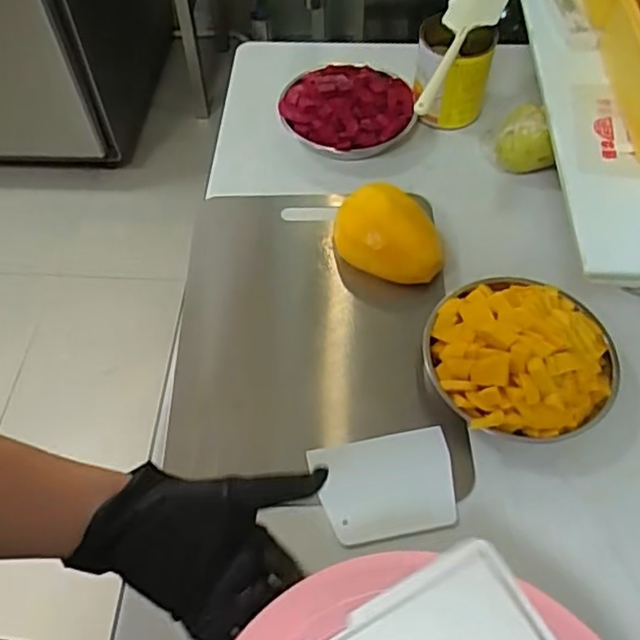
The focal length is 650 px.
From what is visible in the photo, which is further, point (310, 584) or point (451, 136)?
point (451, 136)

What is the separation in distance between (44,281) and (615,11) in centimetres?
163.5

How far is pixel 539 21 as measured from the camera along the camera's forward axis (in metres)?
0.783

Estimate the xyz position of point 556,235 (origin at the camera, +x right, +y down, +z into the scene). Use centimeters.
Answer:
(28.0, -10.0, 76.9)

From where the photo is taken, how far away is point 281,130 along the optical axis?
842 millimetres

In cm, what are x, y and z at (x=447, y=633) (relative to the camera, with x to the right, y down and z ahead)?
(7.6, 18.7, 39.6)

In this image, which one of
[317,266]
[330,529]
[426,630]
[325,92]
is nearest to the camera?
[426,630]

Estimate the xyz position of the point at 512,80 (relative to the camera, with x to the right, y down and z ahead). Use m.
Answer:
(0.288, -0.358, 0.962)

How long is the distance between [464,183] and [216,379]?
1.311 ft

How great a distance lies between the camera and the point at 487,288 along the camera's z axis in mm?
691

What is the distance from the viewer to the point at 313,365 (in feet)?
2.352

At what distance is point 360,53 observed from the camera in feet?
3.379

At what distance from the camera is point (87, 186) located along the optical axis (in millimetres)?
2151

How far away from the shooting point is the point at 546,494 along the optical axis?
60.8 centimetres

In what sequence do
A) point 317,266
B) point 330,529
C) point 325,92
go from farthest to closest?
1. point 325,92
2. point 317,266
3. point 330,529

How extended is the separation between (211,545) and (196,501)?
0.118 ft

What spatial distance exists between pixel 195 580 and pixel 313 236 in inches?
17.62

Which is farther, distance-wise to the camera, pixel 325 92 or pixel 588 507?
pixel 325 92

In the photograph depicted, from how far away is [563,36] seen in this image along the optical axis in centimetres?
75.2

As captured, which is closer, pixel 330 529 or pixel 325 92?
pixel 330 529

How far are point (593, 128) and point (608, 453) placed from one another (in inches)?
12.75

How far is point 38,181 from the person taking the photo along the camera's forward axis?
2160 mm

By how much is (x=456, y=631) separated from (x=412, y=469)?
223 millimetres
